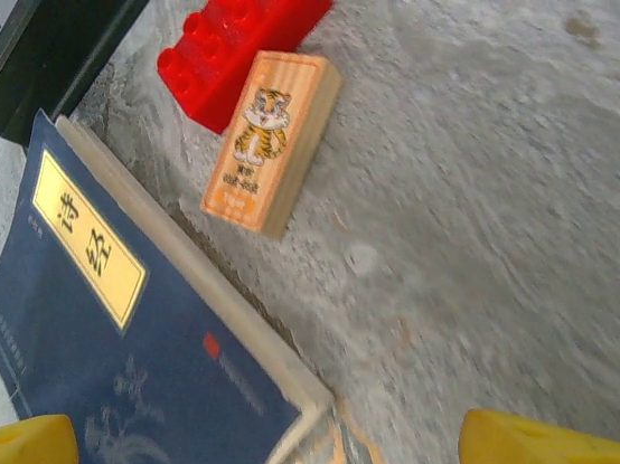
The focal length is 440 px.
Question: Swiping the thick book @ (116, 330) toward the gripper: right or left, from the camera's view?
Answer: right

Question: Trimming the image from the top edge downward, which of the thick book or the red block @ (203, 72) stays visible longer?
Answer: the thick book

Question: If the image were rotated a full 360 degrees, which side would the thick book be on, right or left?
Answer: left

